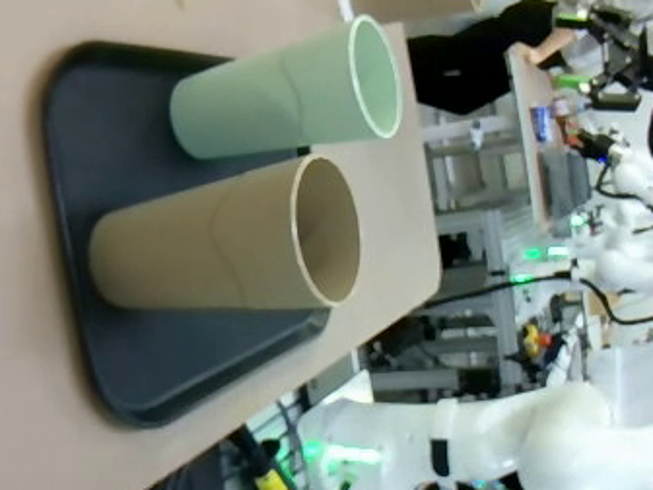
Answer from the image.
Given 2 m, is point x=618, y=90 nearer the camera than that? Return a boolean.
true

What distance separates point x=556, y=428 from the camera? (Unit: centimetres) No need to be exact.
about 81 cm

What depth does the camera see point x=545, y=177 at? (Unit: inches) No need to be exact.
about 86 in

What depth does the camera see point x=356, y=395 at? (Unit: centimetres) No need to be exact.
about 107 cm

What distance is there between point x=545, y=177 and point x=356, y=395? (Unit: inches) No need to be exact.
about 54 in

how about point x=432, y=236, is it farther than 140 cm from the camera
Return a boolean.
false

